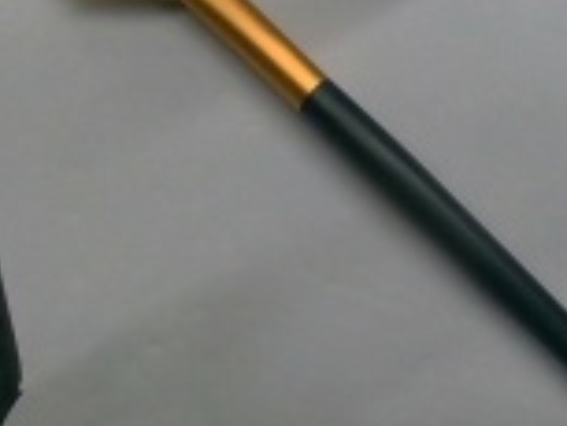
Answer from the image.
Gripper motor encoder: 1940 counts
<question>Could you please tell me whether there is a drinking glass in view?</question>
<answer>No, there isn't.</answer>
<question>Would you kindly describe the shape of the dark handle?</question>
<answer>Long, thin and rounded</answer>
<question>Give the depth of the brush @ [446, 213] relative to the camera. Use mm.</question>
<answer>roughly 135 millimeters</answer>
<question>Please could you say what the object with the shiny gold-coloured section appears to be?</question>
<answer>It looks like a brush.</answer>
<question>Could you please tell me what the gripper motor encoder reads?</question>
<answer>1940 counts</answer>
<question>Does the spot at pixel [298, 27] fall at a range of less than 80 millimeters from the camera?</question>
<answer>nope</answer>
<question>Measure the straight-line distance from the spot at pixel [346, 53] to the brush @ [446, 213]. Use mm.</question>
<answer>roughly 33 millimeters</answer>
